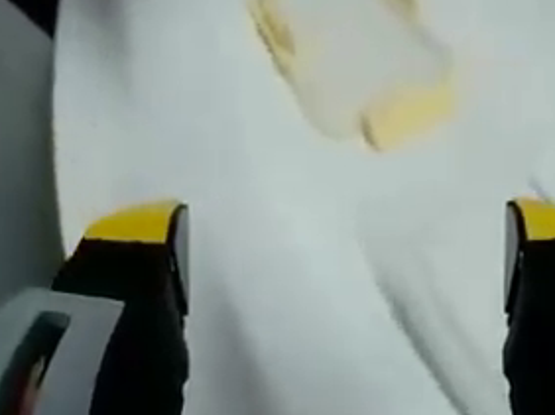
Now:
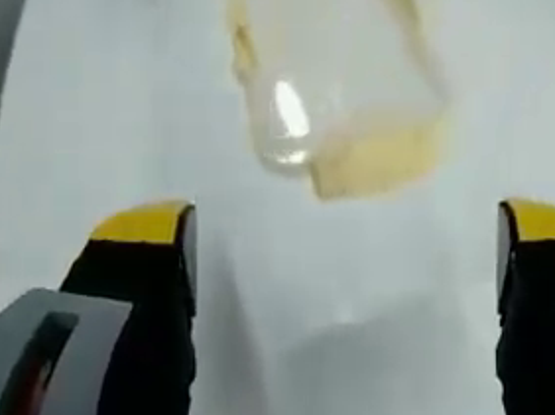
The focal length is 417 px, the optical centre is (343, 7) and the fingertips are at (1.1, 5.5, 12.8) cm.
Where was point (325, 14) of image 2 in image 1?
[340, 15]
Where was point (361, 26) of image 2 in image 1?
[371, 20]
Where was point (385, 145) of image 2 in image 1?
[413, 106]
